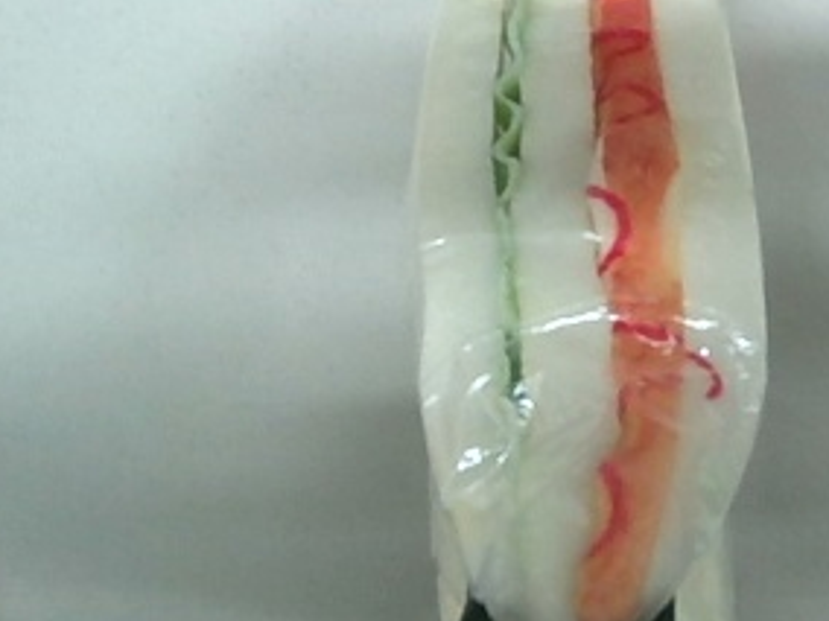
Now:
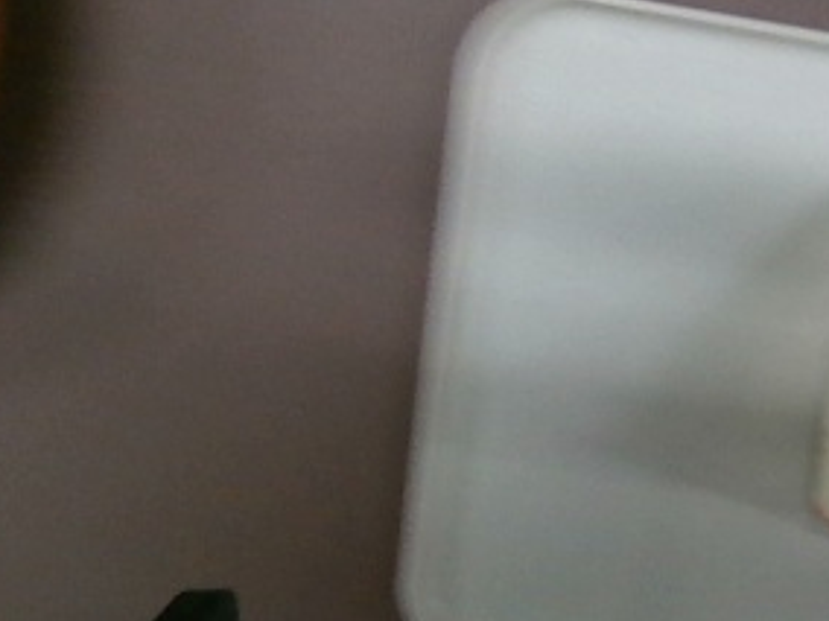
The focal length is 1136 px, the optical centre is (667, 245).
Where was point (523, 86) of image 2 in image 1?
out of view
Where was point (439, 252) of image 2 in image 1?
out of view
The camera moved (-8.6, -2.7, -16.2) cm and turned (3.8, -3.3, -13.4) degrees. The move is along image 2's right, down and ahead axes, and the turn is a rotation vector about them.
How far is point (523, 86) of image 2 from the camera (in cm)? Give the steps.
Same point in image 1: out of view, so can't triangulate
Depth by eye ≈ 39.0 cm
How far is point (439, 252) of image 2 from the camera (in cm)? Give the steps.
Same point in image 1: out of view, so can't triangulate
Depth by eye ≈ 40.7 cm
